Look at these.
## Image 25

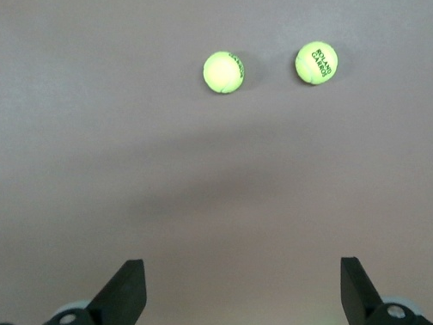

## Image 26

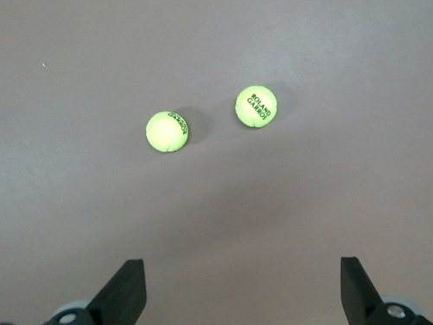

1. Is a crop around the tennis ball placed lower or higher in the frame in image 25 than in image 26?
Higher
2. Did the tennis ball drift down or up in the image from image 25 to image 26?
Down
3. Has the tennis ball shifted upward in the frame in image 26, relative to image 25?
No
